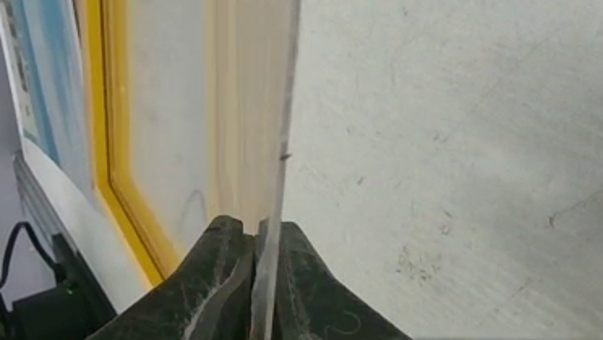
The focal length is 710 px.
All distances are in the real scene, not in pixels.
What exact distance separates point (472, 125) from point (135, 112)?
259 millimetres

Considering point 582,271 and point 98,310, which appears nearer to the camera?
point 582,271

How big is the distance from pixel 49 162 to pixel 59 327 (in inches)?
6.09

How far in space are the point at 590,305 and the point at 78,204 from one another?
0.509 metres

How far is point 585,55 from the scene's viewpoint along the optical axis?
139 mm

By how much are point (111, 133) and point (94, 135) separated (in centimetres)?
1.1

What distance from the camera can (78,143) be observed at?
52.5 cm

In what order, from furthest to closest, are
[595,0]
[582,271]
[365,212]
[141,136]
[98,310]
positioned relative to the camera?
[98,310] → [141,136] → [365,212] → [582,271] → [595,0]

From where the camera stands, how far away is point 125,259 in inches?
19.69

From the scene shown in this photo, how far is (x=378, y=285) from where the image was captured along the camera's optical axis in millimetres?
223

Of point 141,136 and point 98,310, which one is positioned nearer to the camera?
point 141,136

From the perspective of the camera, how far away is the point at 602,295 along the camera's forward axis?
0.493ft

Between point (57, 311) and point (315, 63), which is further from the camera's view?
point (57, 311)

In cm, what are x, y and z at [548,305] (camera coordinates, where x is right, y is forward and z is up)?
(5.6, 16.4, -3.1)

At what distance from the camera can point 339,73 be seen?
0.694 feet

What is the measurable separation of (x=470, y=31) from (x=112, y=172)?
0.329 m

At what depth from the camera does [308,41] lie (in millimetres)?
221

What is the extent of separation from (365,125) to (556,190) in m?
0.067

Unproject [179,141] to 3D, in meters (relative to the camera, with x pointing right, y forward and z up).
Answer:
(-0.062, 0.352, 0.014)

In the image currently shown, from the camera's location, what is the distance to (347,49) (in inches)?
8.05

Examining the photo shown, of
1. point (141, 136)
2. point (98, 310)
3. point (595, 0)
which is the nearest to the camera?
point (595, 0)

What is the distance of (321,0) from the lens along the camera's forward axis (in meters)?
0.209

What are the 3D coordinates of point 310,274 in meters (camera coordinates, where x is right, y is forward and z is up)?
(0.001, 0.107, -0.016)
